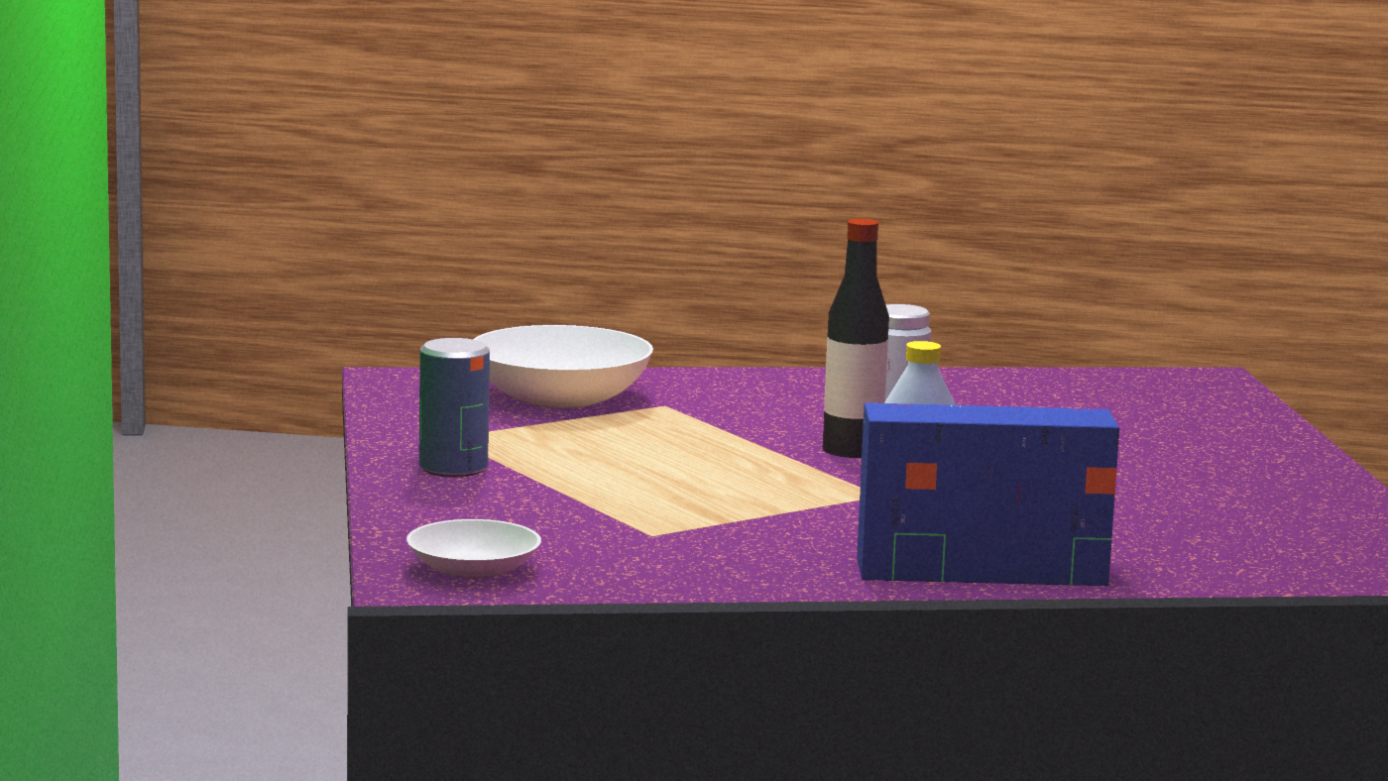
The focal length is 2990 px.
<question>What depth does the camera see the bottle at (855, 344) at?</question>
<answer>2.91 metres</answer>
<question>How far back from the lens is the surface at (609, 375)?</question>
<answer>3.04 metres</answer>
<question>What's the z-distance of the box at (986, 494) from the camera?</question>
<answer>2.56 metres</answer>
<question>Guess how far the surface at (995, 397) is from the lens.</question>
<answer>3.19 metres</answer>
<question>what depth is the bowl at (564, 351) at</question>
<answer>3.20 metres</answer>
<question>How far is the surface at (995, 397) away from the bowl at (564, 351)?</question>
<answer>0.46 metres</answer>
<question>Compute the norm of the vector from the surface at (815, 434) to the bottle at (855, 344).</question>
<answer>0.14 metres</answer>
